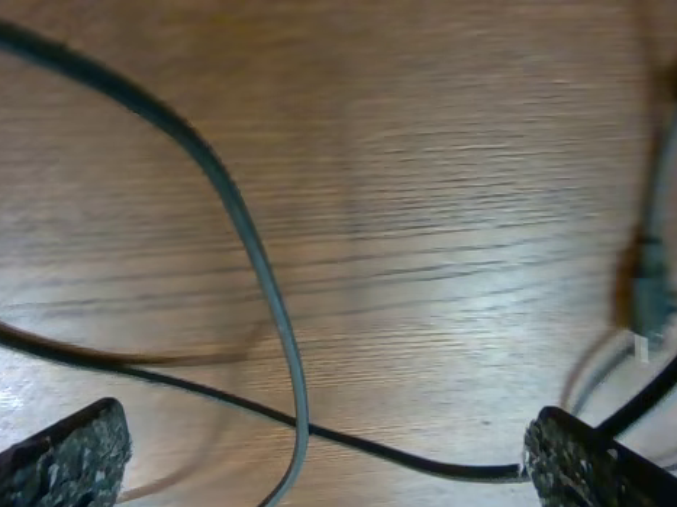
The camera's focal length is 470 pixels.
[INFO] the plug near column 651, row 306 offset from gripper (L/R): Right by 11.8 cm
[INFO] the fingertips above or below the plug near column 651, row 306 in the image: Below
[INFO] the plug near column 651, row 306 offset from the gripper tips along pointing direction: 8.0 cm
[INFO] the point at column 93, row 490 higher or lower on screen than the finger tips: Lower
